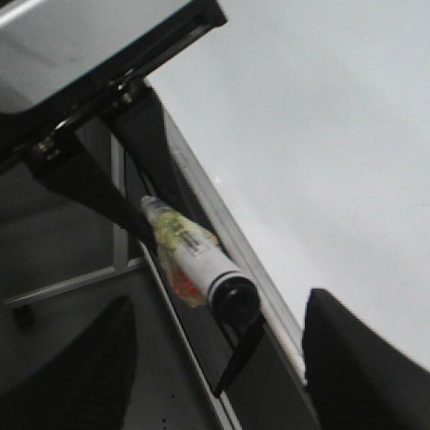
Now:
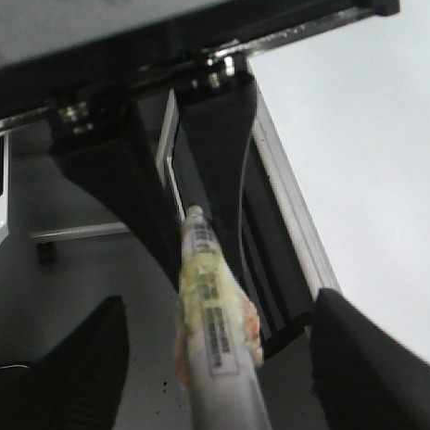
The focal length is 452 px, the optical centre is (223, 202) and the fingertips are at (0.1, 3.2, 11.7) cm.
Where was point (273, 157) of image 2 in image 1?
[197, 178]
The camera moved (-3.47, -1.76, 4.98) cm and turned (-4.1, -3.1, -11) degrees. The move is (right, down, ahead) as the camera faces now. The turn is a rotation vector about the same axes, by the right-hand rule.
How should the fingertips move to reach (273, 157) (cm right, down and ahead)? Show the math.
Same point in image 1: (197, 178)
Lens distortion: small
Corrected for the turn = (197, 178) rotated by (4.1, 3.1, 11) degrees = (229, 143)
Parallax in x = 229 - 273 = -44 px
Pixels from centre = 229 - 223 = 6 px
Depth = (focal length * move right - pixels from centre * move ahead) / parallax = (452 * (-3.47) - 6 * 4.98) / (-44) = (-1568.44 - 29.88) / (-44) = -1598.32 / (-44) = 36.3 cm
Right of the camera = (x - centre x) * depth / focal length = (273 - 223) * 36.3 / 452 = 4.0 cm
Down from the camera = (y - centre y) * depth / focal length = (157 - 202) * 36.3 / 452 = -3.6 cm
Offset = (right, down, depth) - fingertips = (4.0, -3.6, 36.3) - (0.1, 3.2, 11.7) = (3.9, -6.8, 24.6) cm
Between the fingers? no
